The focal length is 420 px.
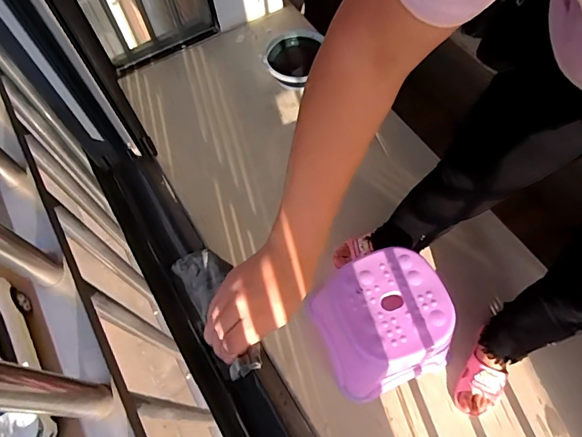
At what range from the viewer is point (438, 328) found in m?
0.815

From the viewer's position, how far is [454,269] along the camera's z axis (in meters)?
1.142

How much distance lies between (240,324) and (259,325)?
0.018 m

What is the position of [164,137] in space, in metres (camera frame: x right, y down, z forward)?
(-0.414, -0.264, 1.380)

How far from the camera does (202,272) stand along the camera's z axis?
0.464 meters

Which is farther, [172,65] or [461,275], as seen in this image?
[172,65]

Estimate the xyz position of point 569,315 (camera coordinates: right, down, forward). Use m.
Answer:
(0.446, 0.156, 0.665)

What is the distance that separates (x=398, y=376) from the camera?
0.907m

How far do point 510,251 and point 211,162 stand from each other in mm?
913

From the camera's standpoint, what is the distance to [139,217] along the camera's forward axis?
1.719 feet

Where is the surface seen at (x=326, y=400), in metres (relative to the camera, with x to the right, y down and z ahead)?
(0.083, 0.425, 0.977)

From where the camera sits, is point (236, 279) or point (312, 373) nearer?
point (236, 279)

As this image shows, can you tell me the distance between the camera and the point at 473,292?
113.0 cm

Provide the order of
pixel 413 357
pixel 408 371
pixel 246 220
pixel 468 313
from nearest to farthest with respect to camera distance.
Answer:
pixel 413 357, pixel 408 371, pixel 468 313, pixel 246 220

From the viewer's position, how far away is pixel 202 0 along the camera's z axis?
5.259 ft

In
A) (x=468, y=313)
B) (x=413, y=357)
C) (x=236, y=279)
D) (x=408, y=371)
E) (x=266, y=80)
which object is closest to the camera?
(x=236, y=279)

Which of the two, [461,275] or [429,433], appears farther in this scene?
[461,275]

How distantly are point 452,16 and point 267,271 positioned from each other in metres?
0.253

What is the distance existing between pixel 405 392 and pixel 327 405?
0.190m

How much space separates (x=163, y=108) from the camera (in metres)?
1.423

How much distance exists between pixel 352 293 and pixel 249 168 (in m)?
0.620

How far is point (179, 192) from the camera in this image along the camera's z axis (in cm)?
126.5

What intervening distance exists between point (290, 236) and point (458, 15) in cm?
22.4
